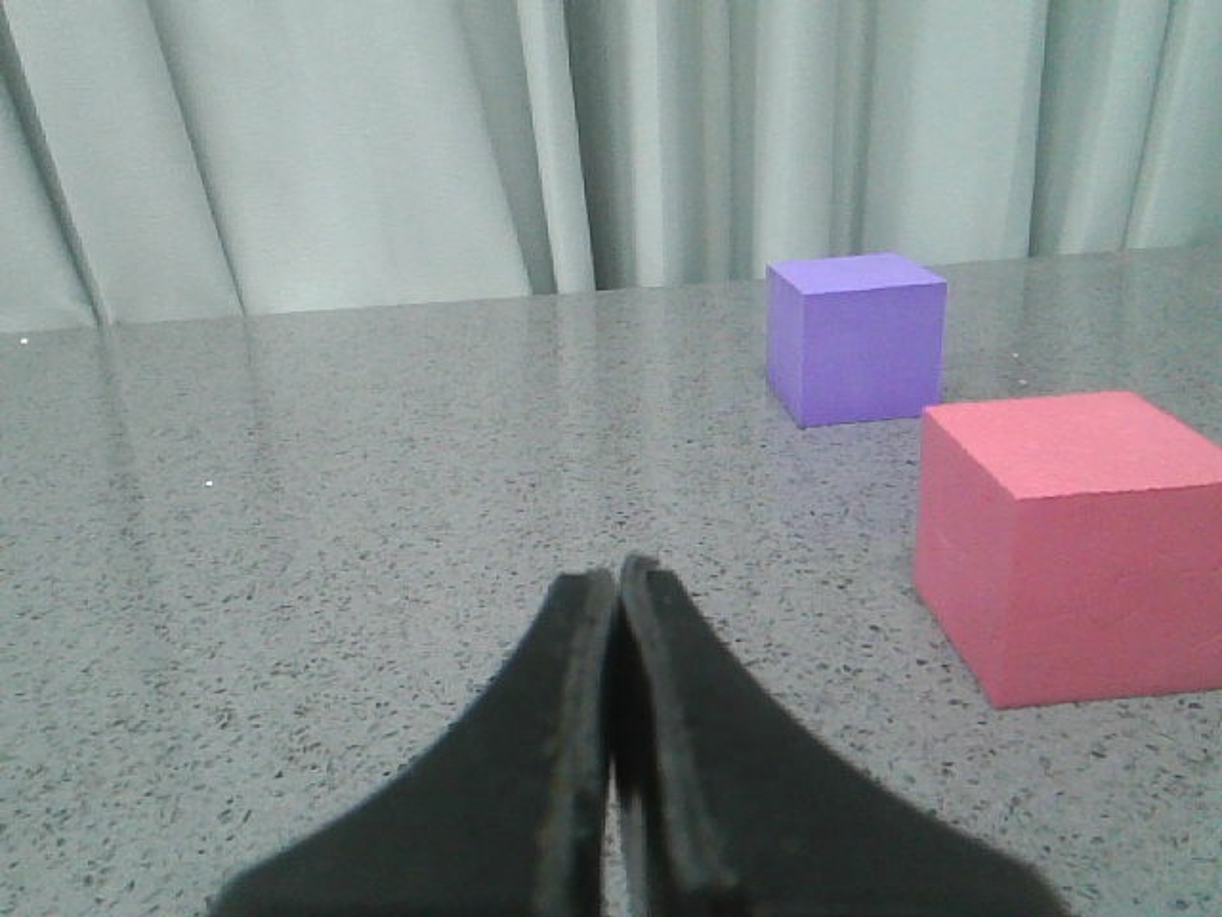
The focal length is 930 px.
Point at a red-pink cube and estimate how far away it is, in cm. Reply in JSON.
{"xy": [1070, 541], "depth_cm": 21.7}
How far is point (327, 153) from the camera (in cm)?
61.6
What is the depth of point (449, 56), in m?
0.60
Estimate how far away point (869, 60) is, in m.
0.64
